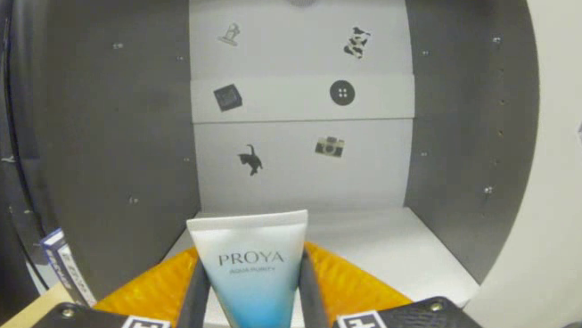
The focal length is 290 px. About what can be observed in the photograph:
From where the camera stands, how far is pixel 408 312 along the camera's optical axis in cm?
7.5

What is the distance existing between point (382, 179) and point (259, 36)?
0.332 m

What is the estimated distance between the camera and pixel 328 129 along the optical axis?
0.451 metres

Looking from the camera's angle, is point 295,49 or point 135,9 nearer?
point 135,9

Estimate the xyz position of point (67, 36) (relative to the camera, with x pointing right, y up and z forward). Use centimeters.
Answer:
(-15.6, 10.0, 14.1)

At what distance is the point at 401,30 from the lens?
0.407 m

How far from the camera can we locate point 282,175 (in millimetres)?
470

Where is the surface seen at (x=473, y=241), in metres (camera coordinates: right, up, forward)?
(0.203, -0.103, 0.266)

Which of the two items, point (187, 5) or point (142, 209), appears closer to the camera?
point (142, 209)

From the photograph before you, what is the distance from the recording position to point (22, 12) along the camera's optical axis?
446mm

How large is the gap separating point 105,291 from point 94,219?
0.248 ft

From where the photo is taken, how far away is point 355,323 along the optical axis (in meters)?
0.074

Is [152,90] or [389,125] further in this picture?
[389,125]

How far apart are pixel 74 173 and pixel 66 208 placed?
31 mm

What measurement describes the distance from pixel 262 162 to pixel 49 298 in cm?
71.4

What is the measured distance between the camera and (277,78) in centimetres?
42.7

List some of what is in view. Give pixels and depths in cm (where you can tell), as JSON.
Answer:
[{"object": "open cabinet", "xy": [122, 94], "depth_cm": 23.1}, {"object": "door", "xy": [568, 111]}, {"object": "white floor panel", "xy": [389, 250], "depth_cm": 33.9}, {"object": "tube", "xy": [253, 276]}]

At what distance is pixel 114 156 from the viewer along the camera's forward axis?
224 mm
